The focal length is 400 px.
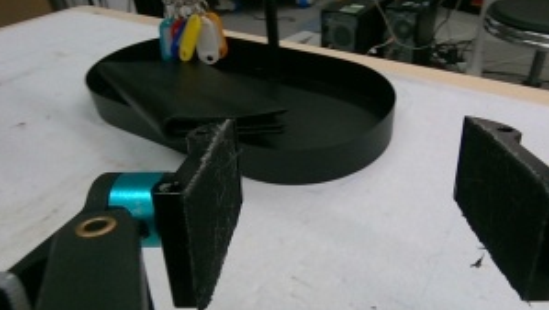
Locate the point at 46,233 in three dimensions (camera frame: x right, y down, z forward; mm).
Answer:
(-140, 49, 262)

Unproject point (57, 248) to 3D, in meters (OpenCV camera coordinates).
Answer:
(-0.035, 0.015, 0.068)

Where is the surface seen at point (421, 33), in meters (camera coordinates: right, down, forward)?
(0.629, -0.518, 1.661)

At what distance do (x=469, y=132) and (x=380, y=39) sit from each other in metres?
1.722

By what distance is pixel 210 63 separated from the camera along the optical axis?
0.428 m

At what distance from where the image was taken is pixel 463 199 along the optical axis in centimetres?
10.9

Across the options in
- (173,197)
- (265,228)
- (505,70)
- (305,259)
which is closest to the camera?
(173,197)

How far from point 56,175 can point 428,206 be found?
0.880ft

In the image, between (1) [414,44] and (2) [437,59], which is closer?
(1) [414,44]

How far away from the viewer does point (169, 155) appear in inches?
12.64

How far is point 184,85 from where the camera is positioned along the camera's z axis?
337 millimetres

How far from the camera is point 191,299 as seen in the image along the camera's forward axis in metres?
0.081

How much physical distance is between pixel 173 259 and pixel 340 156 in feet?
0.649

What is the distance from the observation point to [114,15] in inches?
26.15

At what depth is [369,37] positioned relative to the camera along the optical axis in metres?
1.644

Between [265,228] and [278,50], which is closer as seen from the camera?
[265,228]

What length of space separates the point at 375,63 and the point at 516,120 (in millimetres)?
195

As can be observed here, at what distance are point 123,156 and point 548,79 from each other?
1952mm

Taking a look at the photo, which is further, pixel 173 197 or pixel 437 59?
pixel 437 59

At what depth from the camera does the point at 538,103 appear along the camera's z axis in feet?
1.119

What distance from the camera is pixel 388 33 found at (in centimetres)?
167.9

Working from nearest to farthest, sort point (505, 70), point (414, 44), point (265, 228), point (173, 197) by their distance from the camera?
1. point (173, 197)
2. point (265, 228)
3. point (414, 44)
4. point (505, 70)

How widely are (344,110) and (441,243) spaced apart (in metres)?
0.164
